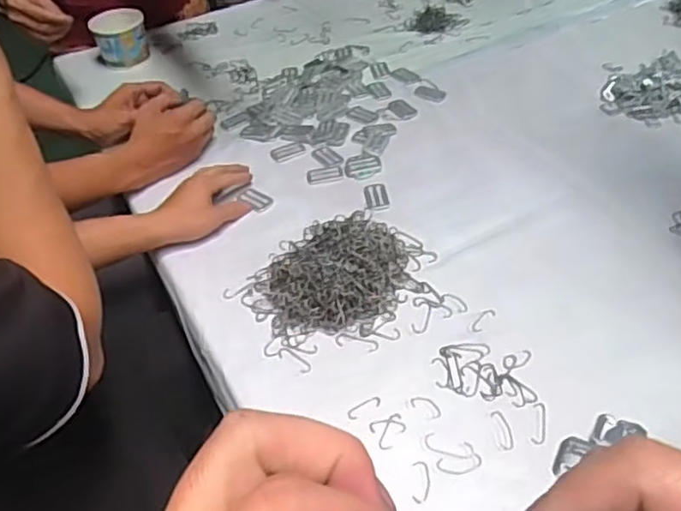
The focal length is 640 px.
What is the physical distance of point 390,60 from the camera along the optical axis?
3.587 feet

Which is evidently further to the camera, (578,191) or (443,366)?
(578,191)

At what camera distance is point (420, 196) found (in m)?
0.817

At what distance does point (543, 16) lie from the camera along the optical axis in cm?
116.5

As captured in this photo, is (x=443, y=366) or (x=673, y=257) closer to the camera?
(x=443, y=366)

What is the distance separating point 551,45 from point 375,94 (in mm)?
326

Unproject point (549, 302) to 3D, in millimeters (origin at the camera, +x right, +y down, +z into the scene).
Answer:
(224, 50, 681)

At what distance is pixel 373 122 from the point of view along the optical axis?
0.951 metres

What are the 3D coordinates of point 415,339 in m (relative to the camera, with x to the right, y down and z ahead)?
(0.078, 0.087, 0.659)

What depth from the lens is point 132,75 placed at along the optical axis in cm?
116.2

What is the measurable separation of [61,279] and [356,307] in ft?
1.009

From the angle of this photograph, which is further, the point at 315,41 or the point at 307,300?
the point at 315,41

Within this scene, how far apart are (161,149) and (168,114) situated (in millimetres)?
60

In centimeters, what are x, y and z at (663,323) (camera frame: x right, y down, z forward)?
(32.9, 6.9, 64.5)

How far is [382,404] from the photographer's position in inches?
23.83

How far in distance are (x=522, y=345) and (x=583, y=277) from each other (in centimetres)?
12.4

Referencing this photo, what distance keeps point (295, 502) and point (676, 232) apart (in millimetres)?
720

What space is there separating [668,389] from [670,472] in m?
0.506

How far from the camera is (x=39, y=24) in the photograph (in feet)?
3.246

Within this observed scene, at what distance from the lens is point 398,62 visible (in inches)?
42.95

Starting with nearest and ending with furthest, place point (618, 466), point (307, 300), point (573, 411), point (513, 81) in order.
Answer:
point (618, 466), point (573, 411), point (307, 300), point (513, 81)

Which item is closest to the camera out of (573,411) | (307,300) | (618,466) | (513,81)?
(618,466)

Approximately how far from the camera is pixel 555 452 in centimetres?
55.5
